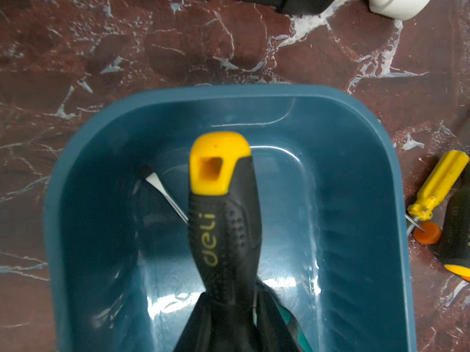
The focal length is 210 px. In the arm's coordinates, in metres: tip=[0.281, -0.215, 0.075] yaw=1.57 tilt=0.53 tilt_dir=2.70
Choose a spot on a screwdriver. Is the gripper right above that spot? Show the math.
Screwdriver: pixel (434, 190)
Where the gripper would land: (234, 299)
Error right in the picture ≈ 0.194 m
Error up in the picture ≈ 0.044 m
Picture right, in the arm's axes = (cos(yaw), sin(yaw)) = (cos(1.57), sin(1.57)) = (0.001, 1.000)
Picture up, in the arm's axes = (-sin(yaw), cos(yaw)) = (-1.000, 0.001)
Move = error right × picture right + error up × picture up = 0.194 × (0.001, 1.000) + 0.044 × (-1.000, 0.001) = (-0.044, 0.194) m
New position = tip + move = (0.281, -0.215) + (-0.044, 0.194) = (0.237, -0.021) m
Distance to move = √((-0.044)² + 0.194²) = 0.199 m
Lined up (within 0.02 m)? 0.199 ≥ 0.02, so no
